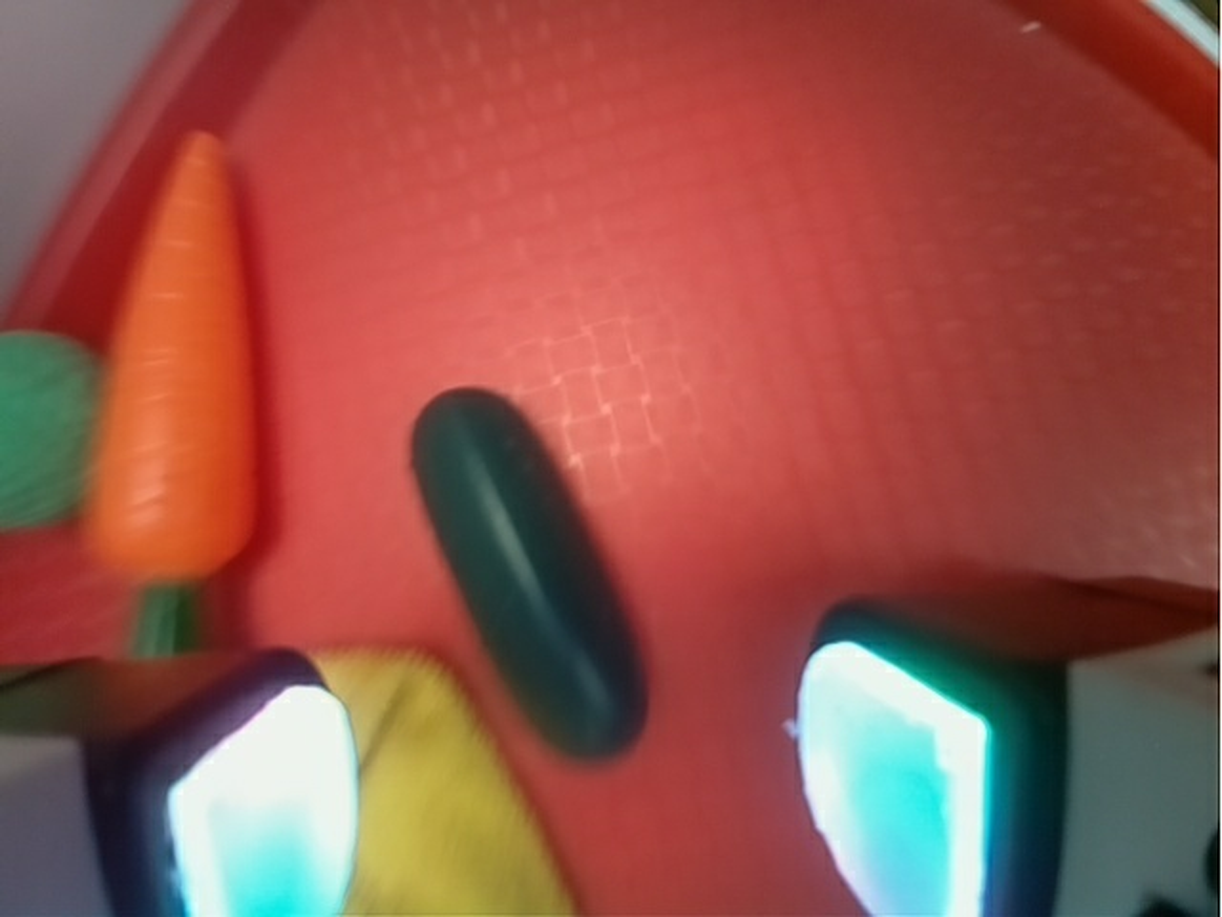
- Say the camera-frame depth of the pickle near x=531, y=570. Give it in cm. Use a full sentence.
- The pickle near x=531, y=570 sits 10.9 centimetres from the camera.
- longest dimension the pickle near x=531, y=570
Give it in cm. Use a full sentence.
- At its longest, the pickle near x=531, y=570 measures roughly 7.2 centimetres.
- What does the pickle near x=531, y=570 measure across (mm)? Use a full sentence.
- The pickle near x=531, y=570 measures 25 millimetres across.
